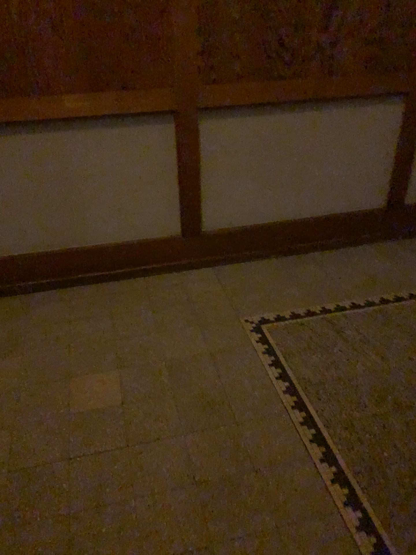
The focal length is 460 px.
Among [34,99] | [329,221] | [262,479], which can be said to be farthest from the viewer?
[329,221]

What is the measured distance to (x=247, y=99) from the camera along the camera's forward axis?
2.26m

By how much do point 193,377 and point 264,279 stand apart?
843 mm

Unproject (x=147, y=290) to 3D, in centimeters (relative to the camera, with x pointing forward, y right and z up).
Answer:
(247, -32, -10)

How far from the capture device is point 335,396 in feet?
5.89

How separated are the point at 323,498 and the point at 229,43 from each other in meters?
1.89

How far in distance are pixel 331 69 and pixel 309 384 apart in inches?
59.9

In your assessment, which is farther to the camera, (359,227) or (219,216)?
(359,227)

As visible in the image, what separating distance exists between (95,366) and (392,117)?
79.5 inches

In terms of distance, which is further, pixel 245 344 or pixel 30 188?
pixel 30 188

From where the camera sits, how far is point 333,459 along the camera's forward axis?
1.55 meters

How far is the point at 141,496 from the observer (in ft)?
4.77

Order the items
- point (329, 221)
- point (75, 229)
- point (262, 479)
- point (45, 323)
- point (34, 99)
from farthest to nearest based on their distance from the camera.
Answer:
1. point (329, 221)
2. point (75, 229)
3. point (45, 323)
4. point (34, 99)
5. point (262, 479)

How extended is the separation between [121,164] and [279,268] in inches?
41.3

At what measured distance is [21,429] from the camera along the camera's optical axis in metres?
1.69

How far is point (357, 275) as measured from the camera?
2.58m

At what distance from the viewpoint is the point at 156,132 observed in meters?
2.26

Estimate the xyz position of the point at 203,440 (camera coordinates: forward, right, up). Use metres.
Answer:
(1.63, -0.01, -0.60)

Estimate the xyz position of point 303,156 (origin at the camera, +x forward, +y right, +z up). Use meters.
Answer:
(2.51, 0.52, 0.63)

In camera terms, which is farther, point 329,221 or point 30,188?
point 329,221

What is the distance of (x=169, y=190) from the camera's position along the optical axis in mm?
2430

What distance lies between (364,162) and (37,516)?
2311mm

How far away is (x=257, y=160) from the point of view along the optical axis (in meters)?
2.46
